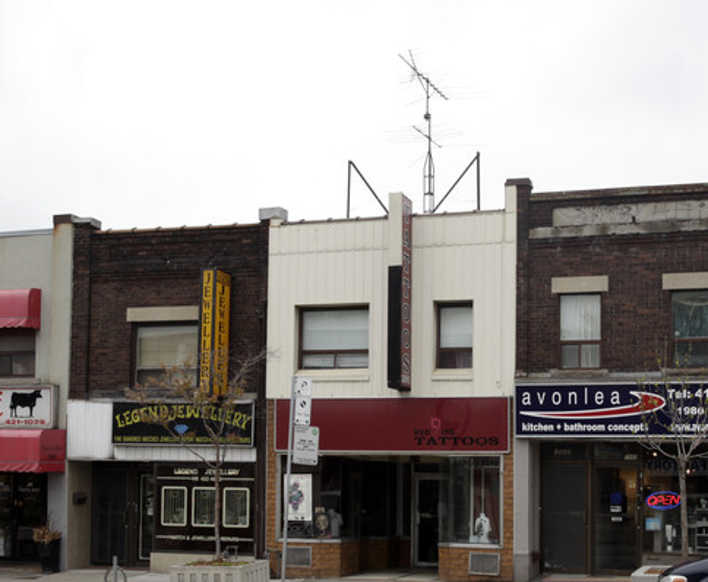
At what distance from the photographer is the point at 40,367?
24.8m

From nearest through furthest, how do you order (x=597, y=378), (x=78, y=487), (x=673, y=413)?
(x=673, y=413)
(x=597, y=378)
(x=78, y=487)

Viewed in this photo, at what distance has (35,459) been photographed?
77.6 feet

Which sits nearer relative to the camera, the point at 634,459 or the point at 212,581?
the point at 212,581

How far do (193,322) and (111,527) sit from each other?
15.8 ft

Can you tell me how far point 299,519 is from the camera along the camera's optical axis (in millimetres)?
20260

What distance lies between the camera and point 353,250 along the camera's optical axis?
22.8 meters

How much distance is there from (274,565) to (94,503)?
4.72 meters

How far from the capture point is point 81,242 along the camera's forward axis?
979 inches

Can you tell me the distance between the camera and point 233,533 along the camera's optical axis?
2353 cm

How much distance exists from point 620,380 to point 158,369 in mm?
9439

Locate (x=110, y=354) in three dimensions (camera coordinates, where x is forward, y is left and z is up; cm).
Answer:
(2441, 501, -131)

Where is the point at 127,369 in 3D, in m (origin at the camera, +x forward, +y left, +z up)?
(24.17, 4.61, -1.60)

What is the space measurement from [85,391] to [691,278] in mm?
12317

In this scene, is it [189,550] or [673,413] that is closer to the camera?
[673,413]

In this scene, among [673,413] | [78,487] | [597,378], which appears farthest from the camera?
[78,487]

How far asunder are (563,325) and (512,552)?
4233 mm

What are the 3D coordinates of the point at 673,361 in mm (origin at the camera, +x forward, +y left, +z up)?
(20610, -5643, -1250)

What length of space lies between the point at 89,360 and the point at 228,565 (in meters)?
7.97

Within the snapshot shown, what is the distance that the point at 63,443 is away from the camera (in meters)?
24.3

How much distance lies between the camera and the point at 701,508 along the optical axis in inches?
816

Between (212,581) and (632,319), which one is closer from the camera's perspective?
(212,581)

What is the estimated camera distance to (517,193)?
21.9 metres
